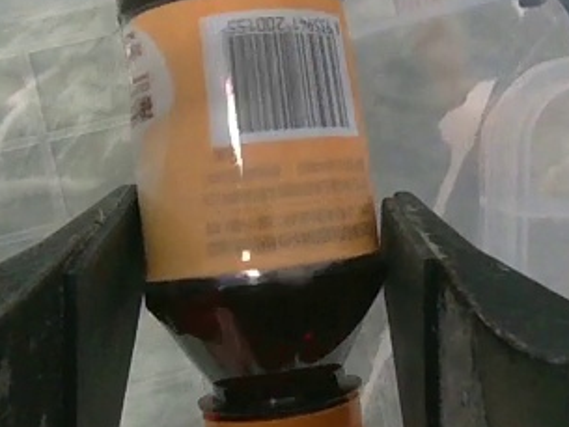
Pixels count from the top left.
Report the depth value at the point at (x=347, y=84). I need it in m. 0.128 m
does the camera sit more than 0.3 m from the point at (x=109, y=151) No
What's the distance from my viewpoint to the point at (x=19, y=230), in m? 0.179 m
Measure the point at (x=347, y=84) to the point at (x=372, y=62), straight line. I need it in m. 0.060 m
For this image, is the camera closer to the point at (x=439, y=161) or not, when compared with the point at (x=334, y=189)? No
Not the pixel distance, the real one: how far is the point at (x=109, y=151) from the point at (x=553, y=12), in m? 0.121 m
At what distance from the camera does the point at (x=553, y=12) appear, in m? 0.189 m
